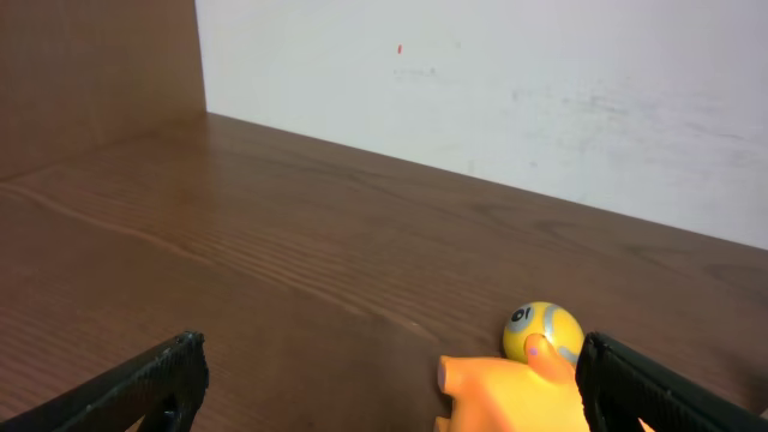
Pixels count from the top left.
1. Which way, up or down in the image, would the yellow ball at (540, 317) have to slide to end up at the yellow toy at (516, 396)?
Down
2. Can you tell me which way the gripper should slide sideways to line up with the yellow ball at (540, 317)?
Right
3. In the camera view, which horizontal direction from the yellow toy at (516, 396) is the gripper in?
Left
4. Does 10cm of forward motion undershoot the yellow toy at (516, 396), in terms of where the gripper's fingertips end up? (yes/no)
No
